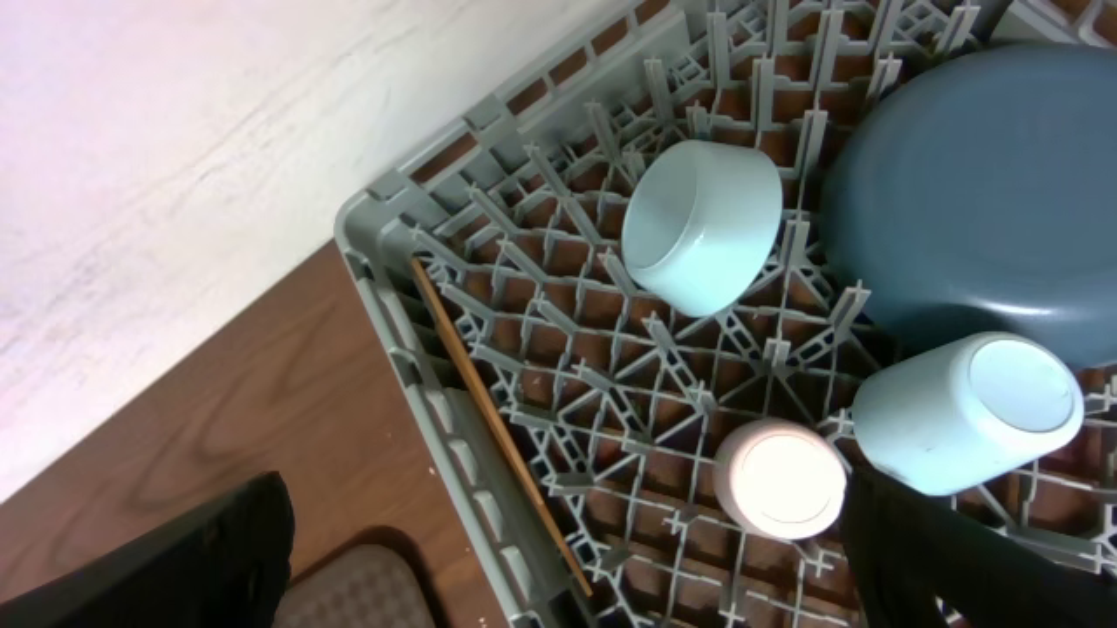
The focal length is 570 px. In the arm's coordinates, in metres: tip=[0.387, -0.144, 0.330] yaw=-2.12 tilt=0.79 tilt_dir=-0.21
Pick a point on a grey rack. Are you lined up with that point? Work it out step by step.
Grey rack: pixel (761, 72)
Spot straight below the gripper: (706, 499)
Offset right in the picture ≈ 0.063 m
Offset up in the picture ≈ 0.275 m
Picture right, in the arm's axes = (cos(yaw), sin(yaw)) = (cos(-2.12), sin(-2.12)) = (-0.522, -0.853)
Picture up, in the arm's axes = (-sin(yaw), cos(yaw)) = (0.853, -0.522)
Move = offset right × picture right + offset up × picture up = 0.063 × (-0.522, -0.853) + 0.275 × (0.853, -0.522) = (0.202, -0.197) m
Target = tip + move = (0.387, -0.144) + (0.202, -0.197) = (0.589, -0.341) m
Distance to move = √(0.202² + (-0.197)²) = 0.282 m
Lined up (within 0.02 m)? 0.282 ≥ 0.02, so no
